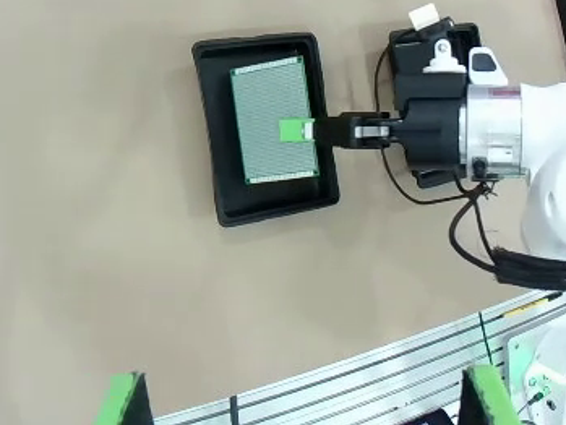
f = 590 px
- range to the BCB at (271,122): 58.9 centimetres
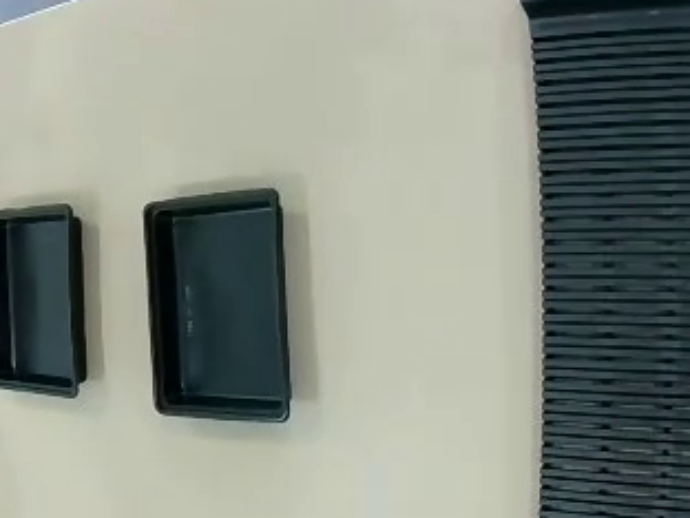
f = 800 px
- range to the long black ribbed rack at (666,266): 50.6 centimetres
